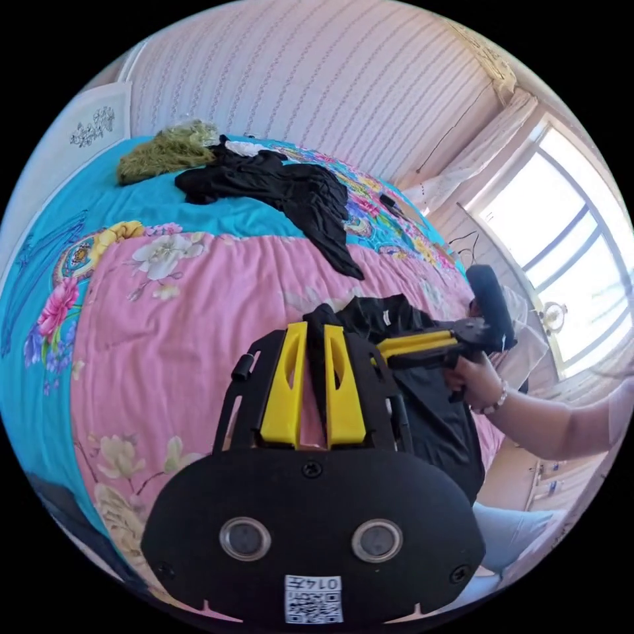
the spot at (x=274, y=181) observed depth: 53.6 cm.
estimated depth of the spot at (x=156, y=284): 24.3 cm.
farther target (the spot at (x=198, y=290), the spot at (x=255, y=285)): The spot at (x=255, y=285).
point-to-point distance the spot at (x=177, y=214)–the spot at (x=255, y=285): 29.9 cm.
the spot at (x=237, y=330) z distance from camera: 27.9 cm.
